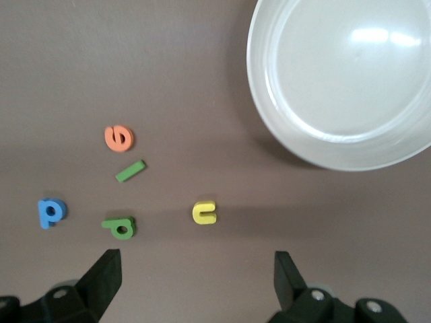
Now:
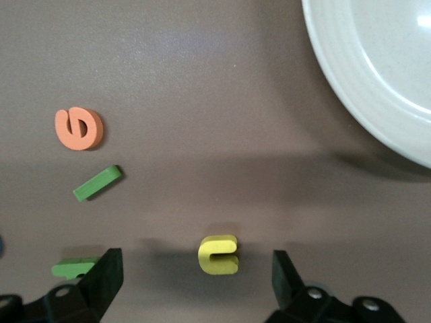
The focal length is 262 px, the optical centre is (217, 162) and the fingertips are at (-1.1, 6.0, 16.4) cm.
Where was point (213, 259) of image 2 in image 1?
[201, 215]
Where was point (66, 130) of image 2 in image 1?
[111, 140]
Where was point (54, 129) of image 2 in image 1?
[104, 139]
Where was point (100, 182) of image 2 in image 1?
[132, 170]
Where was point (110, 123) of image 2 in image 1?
[138, 135]
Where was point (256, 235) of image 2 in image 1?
[226, 201]
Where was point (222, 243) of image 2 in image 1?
[206, 206]
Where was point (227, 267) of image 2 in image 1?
[209, 219]
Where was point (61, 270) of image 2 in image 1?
[107, 224]
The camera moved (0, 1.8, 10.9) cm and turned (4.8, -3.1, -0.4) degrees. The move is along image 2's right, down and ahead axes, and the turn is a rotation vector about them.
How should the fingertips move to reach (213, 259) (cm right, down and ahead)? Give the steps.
Match in image 1: (201, 215)
Lens distortion: small
With the camera's turn undone = (201, 215) rotated by (-4.8, 3.1, 0.4) degrees = (215, 238)
Disparity in y = 238 - 259 = -21 px
Pixels from centre = 238 - 162 = 76 px
Depth = (focal length * move down - pixels from centre * move ahead) / disparity = (262 * 1.8 - 76 * 10.9) / (-21) = (471.6 - 828.4) / (-21) = -356.8 / (-21) = 17.0 cm
Right of the camera = (x - centre x) * depth / focal length = (213 - 217) * 17.0 / 262 = -0.3 cm
Down from the camera = (y - centre y) * depth / focal length = (259 - 162) * 17.0 / 262 = 6.3 cm
From the fingertips = (right, down, depth) - fingertips = (-0.3, 6.3, 17.0) - (-1.1, 6.0, 16.4) = (0.8, 0.3, 0.6) cm
Between the fingers? maybe
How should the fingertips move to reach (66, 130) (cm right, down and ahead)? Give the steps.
Match in image 1: (111, 140)
Lens distortion: small
With the camera's turn undone = (111, 140) rotated by (-4.8, 3.1, 0.4) degrees = (128, 162)
Disparity in x = 128 - 66 = 62 px
Pixels from centre = 128 - 217 = -89 px
Depth = (focal length * move right - pixels from centre * move ahead) / disparity = (262 * 0 - (-89) * 10.9) / 62 = (0 - (-970.1)) / 62 = 970.1 / 62 = 15.6 cm
Right of the camera = (x - centre x) * depth / focal length = (66 - 217) * 15.6 / 262 = -9.0 cm
Down from the camera = (y - centre y) * depth / focal length = (130 - 162) * 15.6 / 262 = -1.9 cm
From the fingertips = (right, down, depth) - fingertips = (-9.0, -1.9, 15.6) - (-1.1, 6.0, 16.4) = (-7.9, -7.9, -0.8) cm
Between the fingers? no
